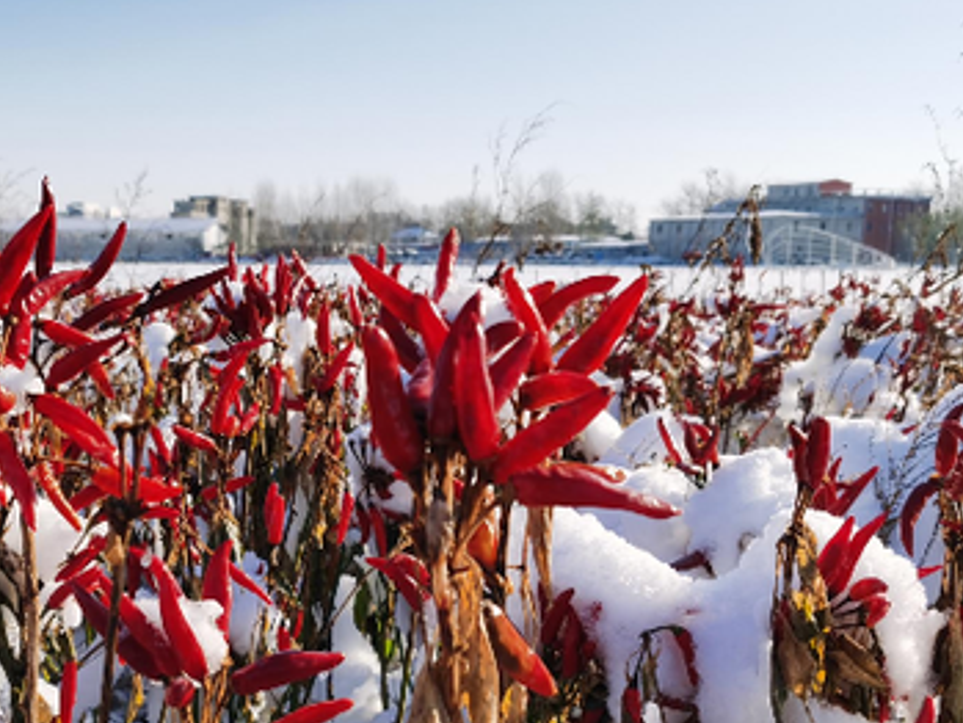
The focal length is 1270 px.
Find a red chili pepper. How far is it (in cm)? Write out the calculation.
Position in the image: (583, 489)
Edges: (511, 478), (677, 511)
Span in the image = sqrt((677 - 511)^2 + (511 - 478)^2) = 169 px
True span ≈ 5.6 cm
Depth = focal length * true span / span in the image = 1270 * 5.6 / 169 = 42.1 cm
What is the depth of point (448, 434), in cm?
39.8
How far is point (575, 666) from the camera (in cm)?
68.4
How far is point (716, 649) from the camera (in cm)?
63.1
